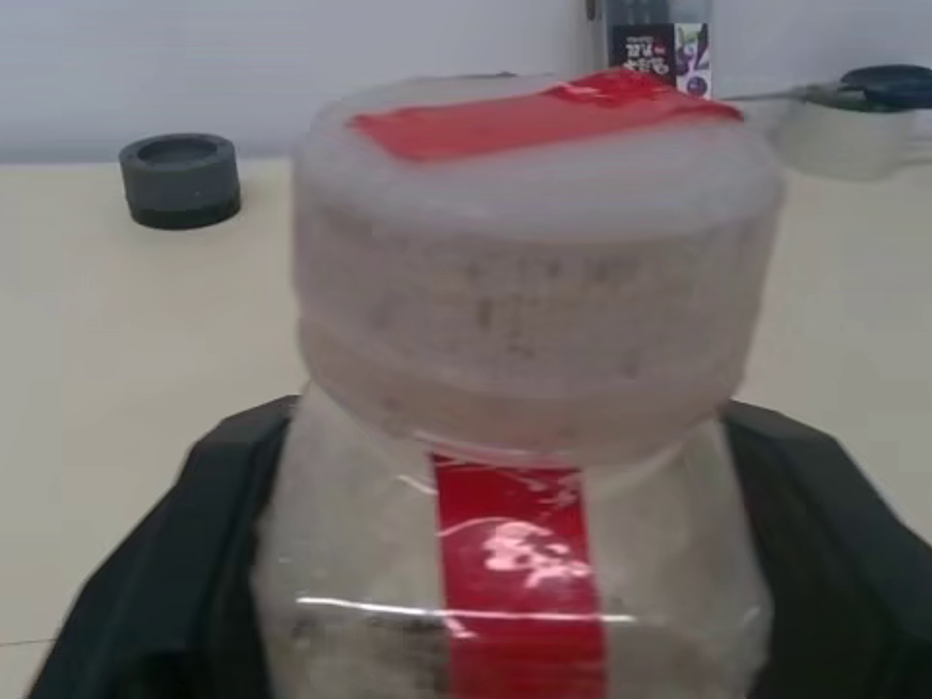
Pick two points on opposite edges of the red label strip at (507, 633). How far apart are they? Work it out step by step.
Real size ~ 1.2 cm
Edge pixels: (450, 638), (601, 625)
Size in the image = sqrt((601 - 450)**2 + (638 - 625)**2) = 152 px
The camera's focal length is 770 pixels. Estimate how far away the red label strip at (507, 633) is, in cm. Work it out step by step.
Depth = focal length * real size / size in the image = 770 * 1.2 / 152 = 6.1 cm
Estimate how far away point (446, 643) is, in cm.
6.1
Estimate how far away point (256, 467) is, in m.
0.075
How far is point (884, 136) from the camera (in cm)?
53.2
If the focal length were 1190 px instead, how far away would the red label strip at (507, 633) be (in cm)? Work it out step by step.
Depth = focal length * real size / size in the image = 1190 * 1.2 / 152 = 9.4 cm
